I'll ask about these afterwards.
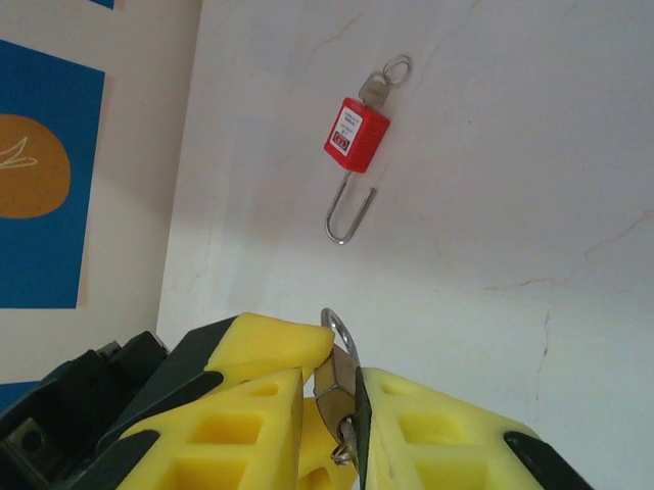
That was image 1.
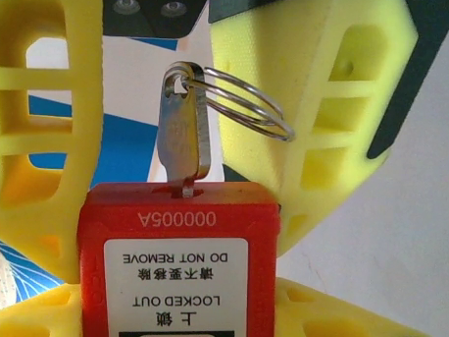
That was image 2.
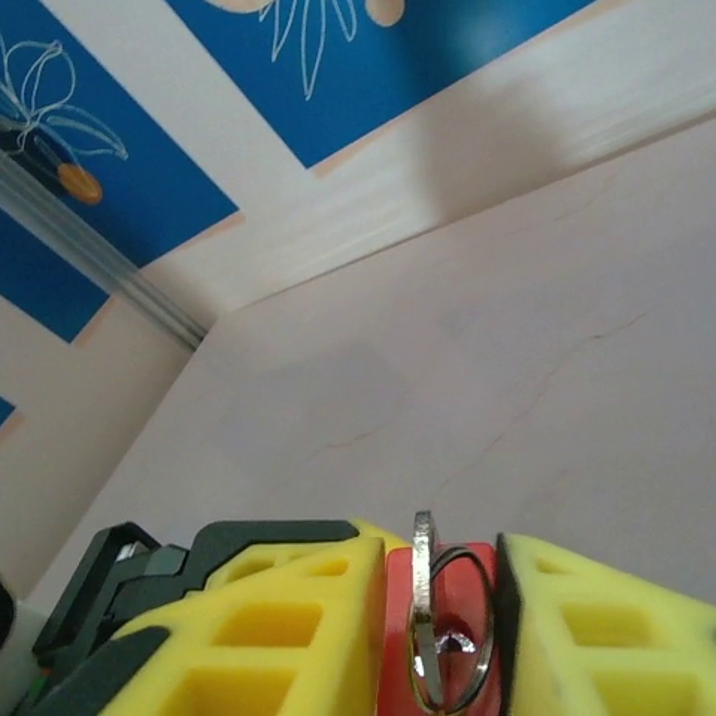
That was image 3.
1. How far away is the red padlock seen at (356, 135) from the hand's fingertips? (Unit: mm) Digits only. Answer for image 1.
231
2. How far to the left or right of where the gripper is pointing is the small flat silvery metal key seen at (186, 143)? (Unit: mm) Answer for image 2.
1 to the right
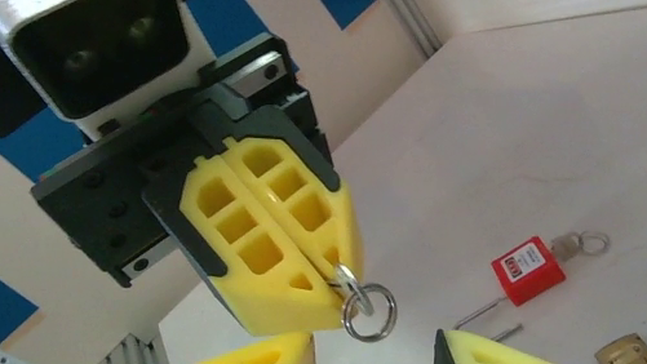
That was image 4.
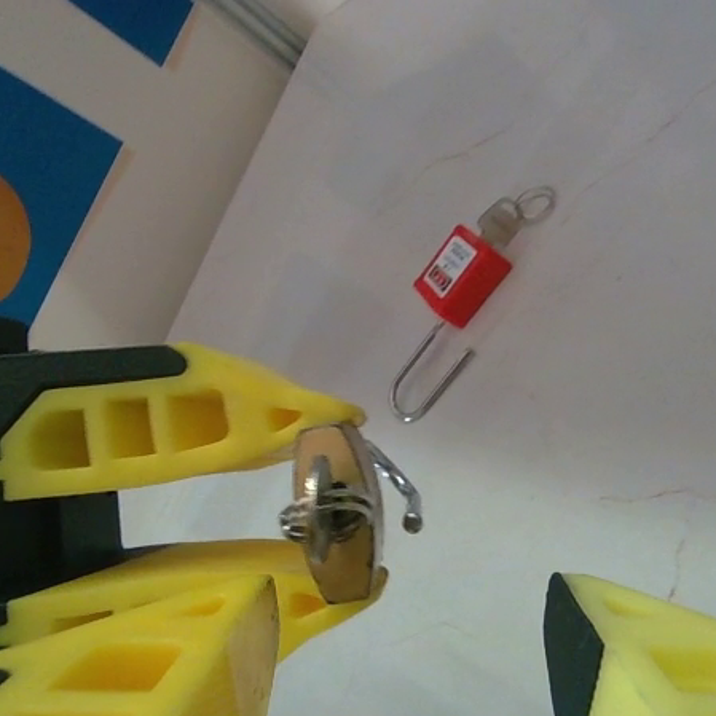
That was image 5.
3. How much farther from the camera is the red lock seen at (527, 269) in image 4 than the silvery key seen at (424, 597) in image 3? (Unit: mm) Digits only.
303
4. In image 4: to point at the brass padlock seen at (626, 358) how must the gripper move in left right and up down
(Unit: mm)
151 to the right / 161 down
